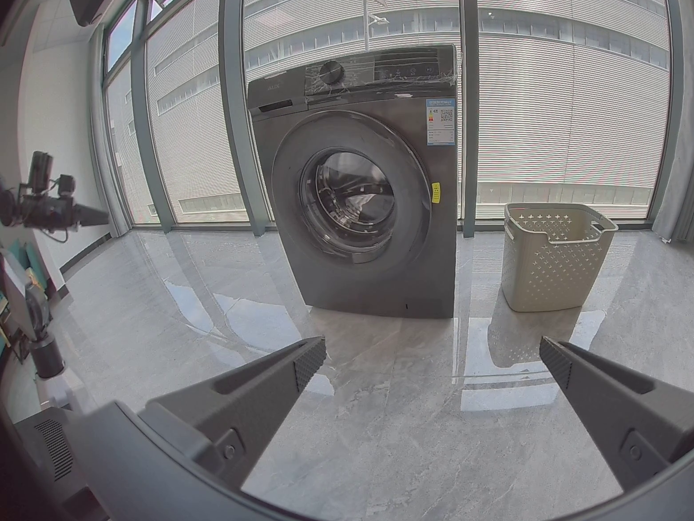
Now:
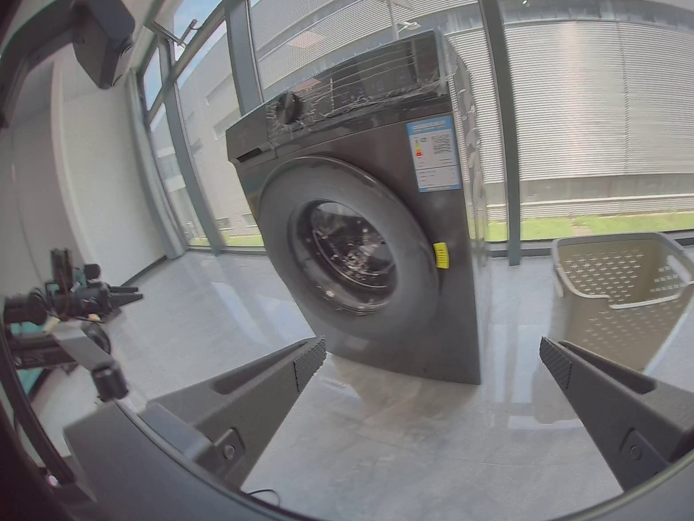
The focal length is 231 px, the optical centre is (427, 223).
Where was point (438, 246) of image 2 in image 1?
[435, 186]
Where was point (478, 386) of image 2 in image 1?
[452, 319]
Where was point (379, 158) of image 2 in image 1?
[401, 119]
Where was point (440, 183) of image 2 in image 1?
[442, 141]
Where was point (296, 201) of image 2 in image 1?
[317, 148]
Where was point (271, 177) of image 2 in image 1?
[298, 125]
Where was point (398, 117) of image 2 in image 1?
[420, 94]
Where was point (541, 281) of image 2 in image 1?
[489, 250]
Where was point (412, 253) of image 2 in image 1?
[413, 193]
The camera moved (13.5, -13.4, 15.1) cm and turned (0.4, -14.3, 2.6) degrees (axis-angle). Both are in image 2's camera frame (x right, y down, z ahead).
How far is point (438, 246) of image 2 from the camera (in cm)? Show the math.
Same point in image 1: (435, 186)
Lens distortion: small
Without the rotation = (435, 186) rotated by (-0.4, 14.3, -2.6) degrees = (493, 185)
Parallax in y = 185 − 246 = -61 px
Pixels from centre = 185 − 223 = -38 px
Depth = (focal length × move down − pixels from centre × move ahead) / parallax = (231 × (-13.4) − (-38) × 15.1) / (-61) = (-3095.4 − (-573.8)) / (-61) = -2521.6 / (-61) = 41.3 cm
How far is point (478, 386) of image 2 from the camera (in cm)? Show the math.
Same point in image 1: (452, 319)
Lens distortion: too large to triangulate
Depth ≈ 59.0 cm
